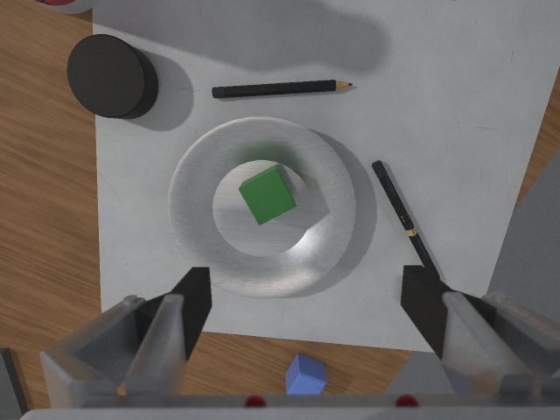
How far back is the spot at pixel <391, 277> relative to the spot at pixel <333, 9>, as seen by the camera?
(A) 36mm
(B) 54mm
(C) 79mm
Answer: B
I want to know how far the plate near <230, 226> is from the camera.
(A) 374mm
(B) 249mm
Answer: B
In terms of depth, which comes first from the camera: the spot at pixel <360, 225> or the block near <267, 194>?
(A) the spot at pixel <360, 225>
(B) the block near <267, 194>
Answer: B
what depth is the pencil near <403, 217> at
(A) 57mm
(B) 246mm
(C) 119mm
Answer: B
How far does the camera sit from the cylinder near <112, 77>?
(A) 430mm
(B) 201mm
Answer: B
How far into the scene is the spot at pixel <272, 209>, counting from the camera?
(A) 214mm
(B) 67mm
(C) 37mm
(D) 120mm
Answer: A
